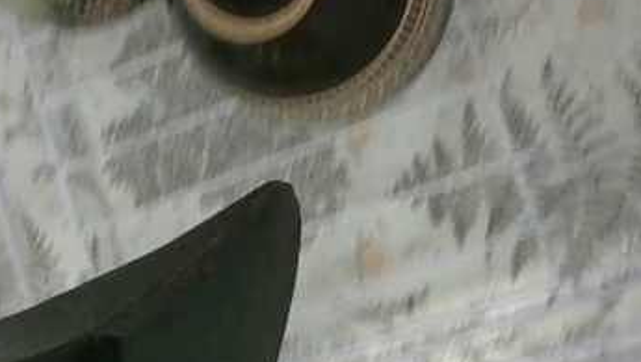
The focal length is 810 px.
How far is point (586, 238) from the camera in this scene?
0.319 m

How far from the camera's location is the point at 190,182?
38.2 cm

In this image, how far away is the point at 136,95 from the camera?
389 millimetres

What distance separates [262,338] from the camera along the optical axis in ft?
0.443

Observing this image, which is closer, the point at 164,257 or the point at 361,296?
the point at 164,257

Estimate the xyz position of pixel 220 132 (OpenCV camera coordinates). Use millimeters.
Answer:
(-43, -22, 375)

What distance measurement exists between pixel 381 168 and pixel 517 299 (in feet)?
0.262

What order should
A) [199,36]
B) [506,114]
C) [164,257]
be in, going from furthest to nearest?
[506,114], [199,36], [164,257]

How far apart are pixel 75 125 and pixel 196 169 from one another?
0.213 feet

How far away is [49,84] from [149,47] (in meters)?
0.055

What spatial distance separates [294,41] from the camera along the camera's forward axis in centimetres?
27.3

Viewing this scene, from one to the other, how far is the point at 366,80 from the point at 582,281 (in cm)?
12.3

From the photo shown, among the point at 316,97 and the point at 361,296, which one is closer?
the point at 316,97

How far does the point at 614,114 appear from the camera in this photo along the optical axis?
1.023 ft

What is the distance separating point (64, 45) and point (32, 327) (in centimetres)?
33.3

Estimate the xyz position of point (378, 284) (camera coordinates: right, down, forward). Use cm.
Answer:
(2.6, 4.4, 35.3)

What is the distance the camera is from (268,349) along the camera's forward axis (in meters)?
0.136

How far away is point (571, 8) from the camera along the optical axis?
315mm

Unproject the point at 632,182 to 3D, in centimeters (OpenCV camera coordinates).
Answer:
(12.6, 0.2, 31.1)

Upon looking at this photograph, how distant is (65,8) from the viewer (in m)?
0.343

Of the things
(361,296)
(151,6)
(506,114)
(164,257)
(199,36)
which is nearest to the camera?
(164,257)

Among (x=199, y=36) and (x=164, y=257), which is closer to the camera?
(x=164, y=257)
